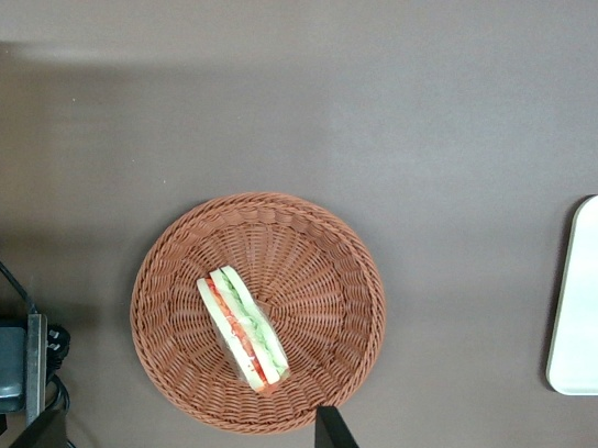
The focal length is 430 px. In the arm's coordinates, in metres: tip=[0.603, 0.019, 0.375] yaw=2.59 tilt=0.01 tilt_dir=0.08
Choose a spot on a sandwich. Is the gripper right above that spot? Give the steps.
Sandwich: pixel (241, 328)
Spot straight below the gripper: (240, 261)
Offset right in the image ≈ 0.003 m
Offset up in the image ≈ -0.062 m
Image right, in the arm's axes = (cos(yaw), sin(yaw)) = (cos(2.59), sin(2.59)) = (-0.852, 0.524)
Image up, in the arm's axes = (-sin(yaw), cos(yaw)) = (-0.524, -0.852)
Move = offset right * image right + offset up * image up = 0.003 * (-0.852, 0.524) + (-0.062) * (-0.524, -0.852) = (0.030, 0.054) m
Goal = tip + move = (0.603, 0.019) + (0.030, 0.054) = (0.633, 0.073) m
Distance to move = sqrt(0.030^2 + 0.054^2) = 0.062 m
Lined up (within 0.02 m)? 0.062 >= 0.02, so no
